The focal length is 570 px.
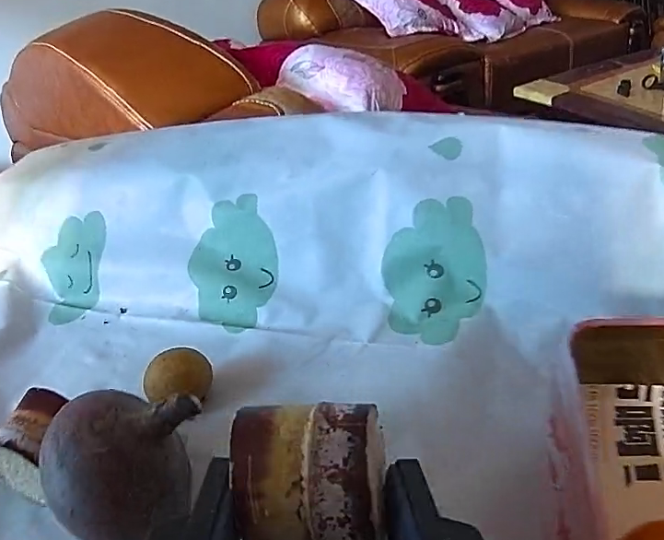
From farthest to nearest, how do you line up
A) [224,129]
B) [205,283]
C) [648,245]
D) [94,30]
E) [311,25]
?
[311,25] > [94,30] > [224,129] > [205,283] > [648,245]

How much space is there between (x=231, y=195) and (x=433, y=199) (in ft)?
0.31

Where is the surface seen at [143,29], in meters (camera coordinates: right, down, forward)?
(-0.414, -0.548, 1.143)

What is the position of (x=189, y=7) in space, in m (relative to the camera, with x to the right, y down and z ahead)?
(-0.607, -1.163, 2.243)

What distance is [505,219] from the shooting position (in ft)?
0.73

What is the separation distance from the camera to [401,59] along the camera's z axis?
6.161 ft

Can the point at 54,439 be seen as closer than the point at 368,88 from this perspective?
Yes

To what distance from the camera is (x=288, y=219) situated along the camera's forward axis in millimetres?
252

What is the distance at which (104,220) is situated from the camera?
28.2cm

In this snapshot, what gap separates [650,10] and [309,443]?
13.220 ft

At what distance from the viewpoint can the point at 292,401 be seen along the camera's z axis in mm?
208

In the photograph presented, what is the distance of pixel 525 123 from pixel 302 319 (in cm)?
13.1

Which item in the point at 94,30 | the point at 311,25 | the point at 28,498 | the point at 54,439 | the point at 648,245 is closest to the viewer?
the point at 54,439

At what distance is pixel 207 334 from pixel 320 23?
2275 millimetres

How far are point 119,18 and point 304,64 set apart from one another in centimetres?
45.4

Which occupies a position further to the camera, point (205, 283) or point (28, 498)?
point (205, 283)

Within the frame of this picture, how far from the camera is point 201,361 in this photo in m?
0.21

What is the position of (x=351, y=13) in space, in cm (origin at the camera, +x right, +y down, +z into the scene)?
(9.0, -110.0, 224.8)

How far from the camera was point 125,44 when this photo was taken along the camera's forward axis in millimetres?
1111

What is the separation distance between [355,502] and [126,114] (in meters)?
1.07

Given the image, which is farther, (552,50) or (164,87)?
(552,50)

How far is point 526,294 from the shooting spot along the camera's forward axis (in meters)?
0.22

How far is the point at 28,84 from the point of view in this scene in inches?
52.45
